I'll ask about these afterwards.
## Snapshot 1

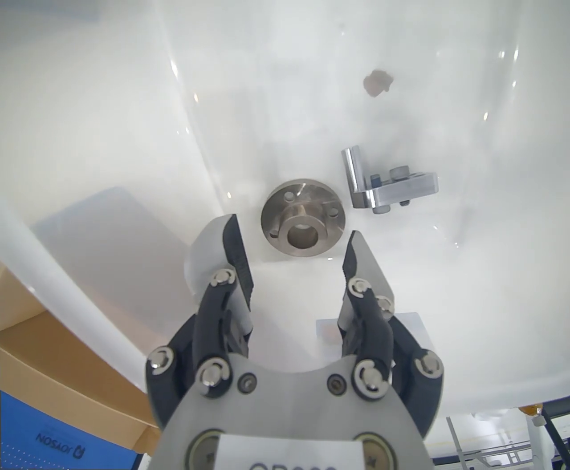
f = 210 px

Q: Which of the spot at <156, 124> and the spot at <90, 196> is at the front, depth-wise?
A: spot at <156, 124>
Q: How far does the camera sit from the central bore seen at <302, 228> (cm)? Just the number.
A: 13.5
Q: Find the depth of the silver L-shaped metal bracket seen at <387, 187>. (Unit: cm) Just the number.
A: 11.1
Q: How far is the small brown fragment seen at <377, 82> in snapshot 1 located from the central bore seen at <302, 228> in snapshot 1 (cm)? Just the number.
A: 8.5
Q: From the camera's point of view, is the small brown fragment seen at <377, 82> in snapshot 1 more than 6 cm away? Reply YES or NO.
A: YES.
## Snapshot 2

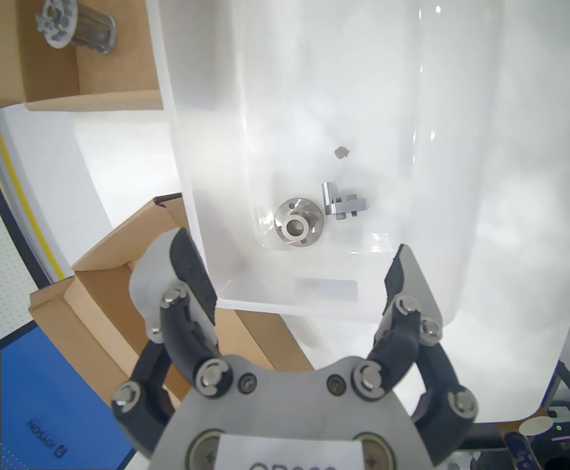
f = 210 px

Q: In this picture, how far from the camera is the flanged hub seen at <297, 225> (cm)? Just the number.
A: 23.0
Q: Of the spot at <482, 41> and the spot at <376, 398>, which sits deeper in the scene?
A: spot at <482, 41>
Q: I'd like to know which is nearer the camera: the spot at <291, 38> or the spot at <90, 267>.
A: spot at <291, 38>
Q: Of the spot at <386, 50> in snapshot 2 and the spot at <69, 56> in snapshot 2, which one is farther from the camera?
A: spot at <69, 56> in snapshot 2
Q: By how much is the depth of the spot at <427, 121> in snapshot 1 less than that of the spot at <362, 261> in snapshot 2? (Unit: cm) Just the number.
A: 12.4
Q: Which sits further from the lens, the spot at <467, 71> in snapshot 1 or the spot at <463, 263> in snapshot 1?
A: spot at <463, 263> in snapshot 1
